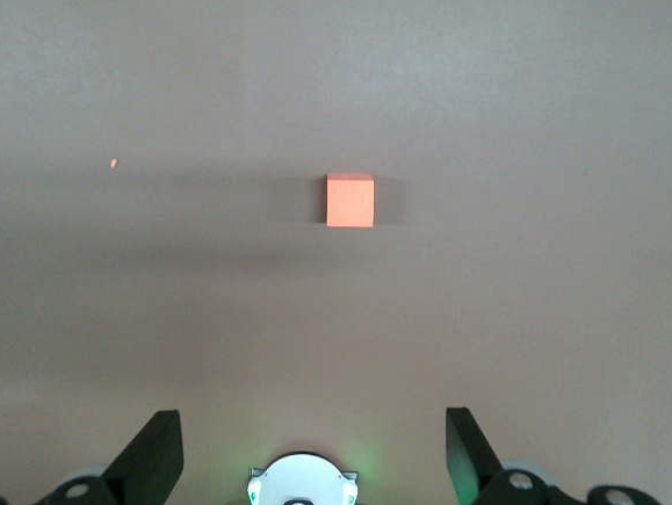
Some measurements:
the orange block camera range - 58 cm
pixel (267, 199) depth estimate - 64 cm
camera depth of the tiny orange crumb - 63 cm
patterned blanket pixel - patterned blanket not visible
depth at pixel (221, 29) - 58 cm
